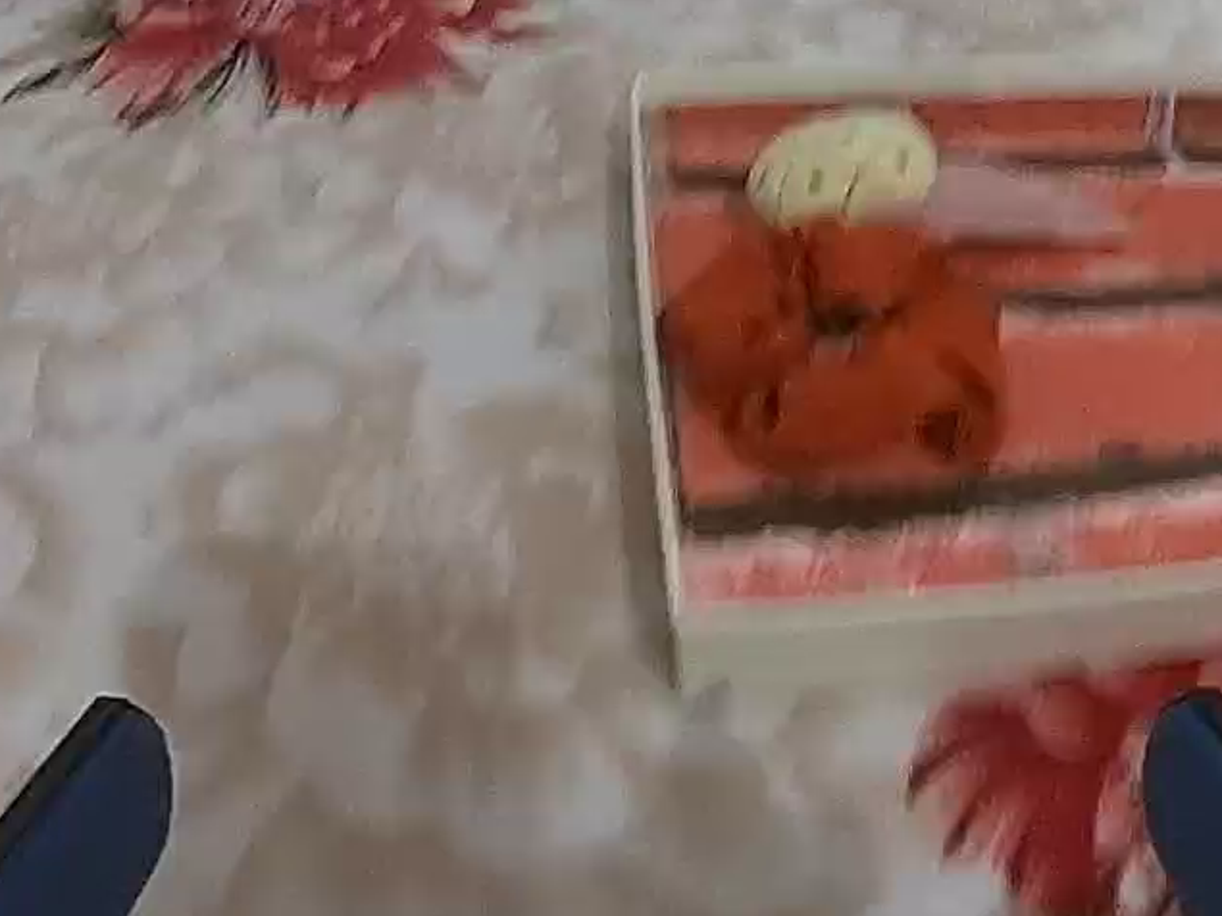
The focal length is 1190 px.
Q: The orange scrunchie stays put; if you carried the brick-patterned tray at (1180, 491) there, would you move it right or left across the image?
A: Left
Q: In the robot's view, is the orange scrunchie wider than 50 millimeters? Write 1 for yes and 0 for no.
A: 1
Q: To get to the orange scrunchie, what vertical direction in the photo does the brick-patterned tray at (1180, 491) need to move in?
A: Up
